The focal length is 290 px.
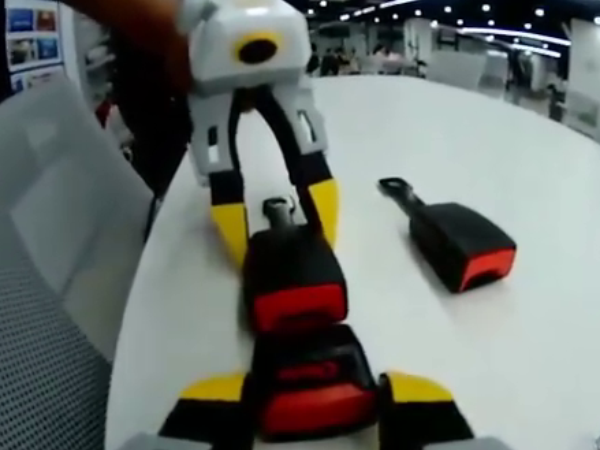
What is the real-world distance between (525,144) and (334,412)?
582 mm

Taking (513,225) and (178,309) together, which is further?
(513,225)

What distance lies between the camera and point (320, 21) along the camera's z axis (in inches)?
188.22

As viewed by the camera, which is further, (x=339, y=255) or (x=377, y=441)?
(x=339, y=255)

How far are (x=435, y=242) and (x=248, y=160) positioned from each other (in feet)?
0.92

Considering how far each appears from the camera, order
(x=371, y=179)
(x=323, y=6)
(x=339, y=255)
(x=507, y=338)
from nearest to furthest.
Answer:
(x=507, y=338)
(x=339, y=255)
(x=371, y=179)
(x=323, y=6)

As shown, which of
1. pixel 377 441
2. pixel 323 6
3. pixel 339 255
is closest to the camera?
pixel 377 441

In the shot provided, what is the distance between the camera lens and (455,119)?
53.4cm

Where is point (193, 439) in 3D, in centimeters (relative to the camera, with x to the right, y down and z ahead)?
(-2.9, 5.7, 5.8)

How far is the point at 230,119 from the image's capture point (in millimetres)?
186

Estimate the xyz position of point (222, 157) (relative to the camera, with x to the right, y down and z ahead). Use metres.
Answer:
(-0.050, -0.044, 0.180)

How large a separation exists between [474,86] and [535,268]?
1353mm

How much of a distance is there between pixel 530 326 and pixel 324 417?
5.32 inches

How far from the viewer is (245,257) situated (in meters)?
0.17

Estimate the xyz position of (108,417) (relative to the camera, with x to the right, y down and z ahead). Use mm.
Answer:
(-102, 97, 100)

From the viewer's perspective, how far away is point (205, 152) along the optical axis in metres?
0.18

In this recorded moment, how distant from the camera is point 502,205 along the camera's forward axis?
23.8 cm

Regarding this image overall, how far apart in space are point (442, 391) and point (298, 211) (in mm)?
194

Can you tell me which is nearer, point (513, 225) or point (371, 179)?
point (513, 225)

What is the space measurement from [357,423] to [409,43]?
19.906ft

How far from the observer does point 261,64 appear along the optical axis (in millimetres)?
154

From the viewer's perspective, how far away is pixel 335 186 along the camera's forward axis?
193mm

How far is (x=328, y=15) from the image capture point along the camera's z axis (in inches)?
185.53
